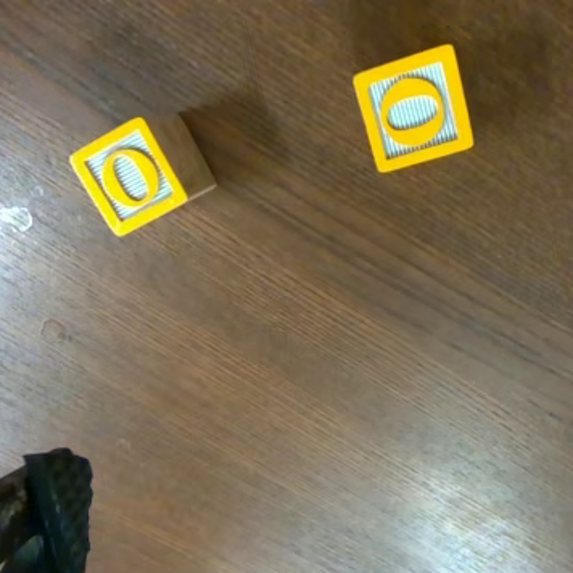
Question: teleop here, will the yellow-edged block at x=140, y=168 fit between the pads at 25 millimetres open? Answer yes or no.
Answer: no

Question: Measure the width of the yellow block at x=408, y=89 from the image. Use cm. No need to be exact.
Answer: about 3 centimetres

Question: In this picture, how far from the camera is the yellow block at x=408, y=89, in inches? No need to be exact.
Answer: about 6 inches

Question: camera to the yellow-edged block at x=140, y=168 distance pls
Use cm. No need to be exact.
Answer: about 17 centimetres

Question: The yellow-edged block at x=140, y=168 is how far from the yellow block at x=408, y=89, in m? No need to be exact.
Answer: about 0.09 metres

